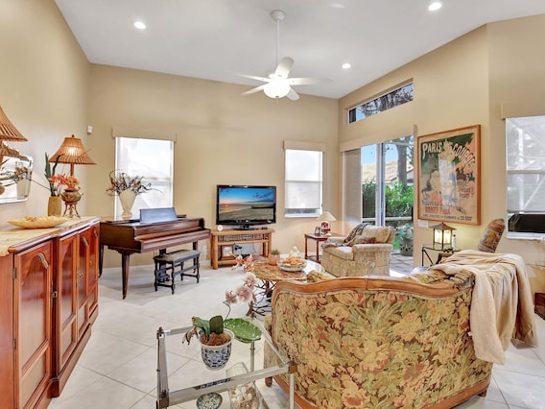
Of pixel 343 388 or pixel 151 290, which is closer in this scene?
pixel 343 388

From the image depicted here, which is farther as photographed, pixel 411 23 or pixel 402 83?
pixel 402 83

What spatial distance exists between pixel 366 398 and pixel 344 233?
5.10 meters

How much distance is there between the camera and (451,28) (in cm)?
367

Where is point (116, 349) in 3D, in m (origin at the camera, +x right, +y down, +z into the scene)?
(-1.36, 1.28, 2.55)

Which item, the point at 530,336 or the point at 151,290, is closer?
the point at 530,336

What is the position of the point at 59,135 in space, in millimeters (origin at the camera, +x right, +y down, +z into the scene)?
(-2571, -831, 3545)

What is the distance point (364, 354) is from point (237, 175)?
4.72m

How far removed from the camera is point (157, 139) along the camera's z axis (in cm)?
521

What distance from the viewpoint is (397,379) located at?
4.72 feet

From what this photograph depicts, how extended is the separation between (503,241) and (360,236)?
71.9 inches

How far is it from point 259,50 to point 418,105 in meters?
2.63

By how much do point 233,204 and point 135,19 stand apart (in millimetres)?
3173

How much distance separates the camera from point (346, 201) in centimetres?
634

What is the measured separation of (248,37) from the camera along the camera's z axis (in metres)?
4.01

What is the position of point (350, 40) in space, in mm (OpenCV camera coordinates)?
(1108, -2308, 4025)

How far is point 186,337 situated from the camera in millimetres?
1575

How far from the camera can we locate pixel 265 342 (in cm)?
185

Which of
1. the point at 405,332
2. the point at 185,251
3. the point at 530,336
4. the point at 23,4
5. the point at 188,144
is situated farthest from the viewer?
the point at 188,144

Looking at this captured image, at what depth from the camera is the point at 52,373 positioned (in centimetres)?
193

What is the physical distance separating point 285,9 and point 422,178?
305cm

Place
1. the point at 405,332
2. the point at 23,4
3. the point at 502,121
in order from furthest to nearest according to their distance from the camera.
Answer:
1. the point at 502,121
2. the point at 23,4
3. the point at 405,332

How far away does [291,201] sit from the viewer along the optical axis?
6253 millimetres
